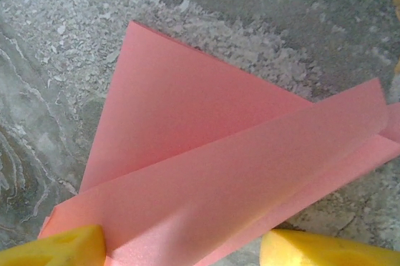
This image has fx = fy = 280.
> how far to strafe and how far to raise or lower to aim at the marble seen at 22,102
A: 69 mm right; 34 mm down
B: 69 mm right; 34 mm up
C: 69 mm left; 34 mm down
D: 69 mm left; 34 mm up
D
> Robot, how far forward along the gripper's pointing direction is the marble seen at 22,102 from your fingertips?
A: 189 mm
B: 39 mm
C: 86 mm
D: 18 mm
B
